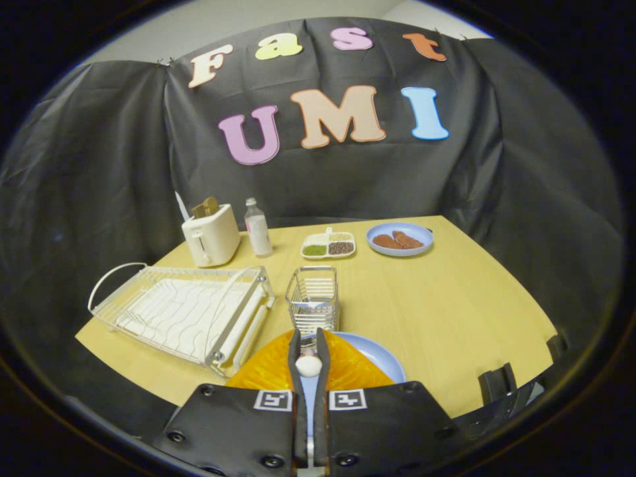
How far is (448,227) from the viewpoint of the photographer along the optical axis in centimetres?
63.1

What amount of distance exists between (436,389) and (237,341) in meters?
0.330

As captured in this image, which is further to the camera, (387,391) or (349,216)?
(349,216)

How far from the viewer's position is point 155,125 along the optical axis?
733 mm

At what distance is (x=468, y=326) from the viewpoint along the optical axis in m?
0.285

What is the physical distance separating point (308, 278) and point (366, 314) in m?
0.165

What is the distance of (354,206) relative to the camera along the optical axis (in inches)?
34.55

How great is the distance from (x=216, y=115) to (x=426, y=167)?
37.98 inches

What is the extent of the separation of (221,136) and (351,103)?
597 mm

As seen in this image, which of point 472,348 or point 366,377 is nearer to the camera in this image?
point 366,377

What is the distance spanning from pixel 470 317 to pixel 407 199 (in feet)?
2.011

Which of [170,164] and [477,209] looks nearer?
[477,209]

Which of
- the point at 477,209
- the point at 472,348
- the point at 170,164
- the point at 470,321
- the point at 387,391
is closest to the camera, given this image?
the point at 387,391

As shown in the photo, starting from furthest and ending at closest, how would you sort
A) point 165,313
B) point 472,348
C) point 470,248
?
point 470,248, point 165,313, point 472,348

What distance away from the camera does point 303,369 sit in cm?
9.3

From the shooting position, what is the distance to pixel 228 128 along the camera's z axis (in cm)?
81.0

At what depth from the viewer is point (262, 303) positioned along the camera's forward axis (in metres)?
0.427

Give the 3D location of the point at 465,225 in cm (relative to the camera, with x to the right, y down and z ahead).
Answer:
(61.8, -6.9, 75.5)

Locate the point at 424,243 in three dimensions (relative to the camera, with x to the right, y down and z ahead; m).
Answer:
(0.299, 0.013, 0.558)

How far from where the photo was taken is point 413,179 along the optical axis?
772 millimetres

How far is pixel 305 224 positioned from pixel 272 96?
0.688 m

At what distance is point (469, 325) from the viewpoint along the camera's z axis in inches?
11.27

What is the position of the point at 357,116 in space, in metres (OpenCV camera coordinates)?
(0.159, -0.552, 0.719)
